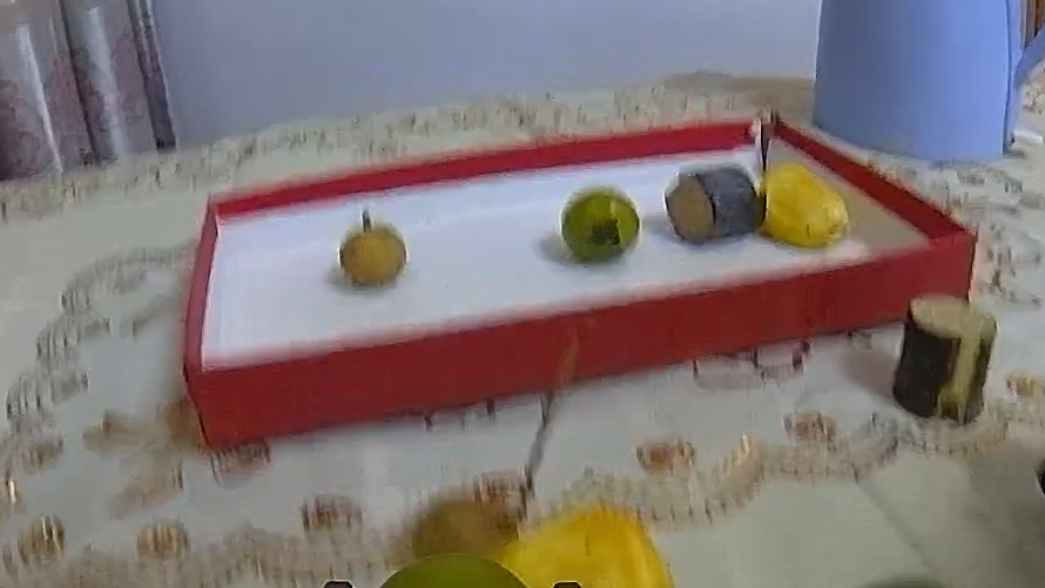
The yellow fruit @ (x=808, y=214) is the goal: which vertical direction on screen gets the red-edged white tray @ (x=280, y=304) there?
Up
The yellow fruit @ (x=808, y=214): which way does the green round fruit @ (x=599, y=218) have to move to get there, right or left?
Right
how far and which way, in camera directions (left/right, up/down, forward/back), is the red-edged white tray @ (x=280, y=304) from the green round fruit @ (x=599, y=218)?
0.141 m left, 0.037 m down and 0.009 m forward
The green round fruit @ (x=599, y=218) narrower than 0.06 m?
Yes
